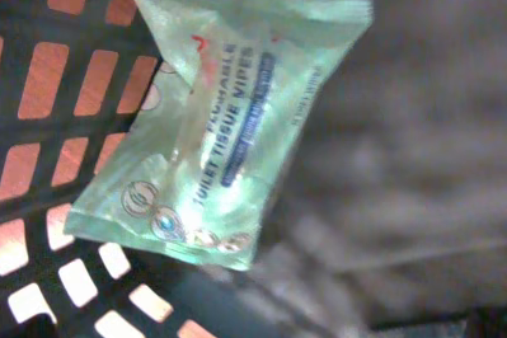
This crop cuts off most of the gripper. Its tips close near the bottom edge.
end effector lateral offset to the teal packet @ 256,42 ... Left by 0.2 cm.
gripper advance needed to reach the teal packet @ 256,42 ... 7.4 cm.
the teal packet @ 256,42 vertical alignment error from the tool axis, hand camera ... Up by 5.5 cm.
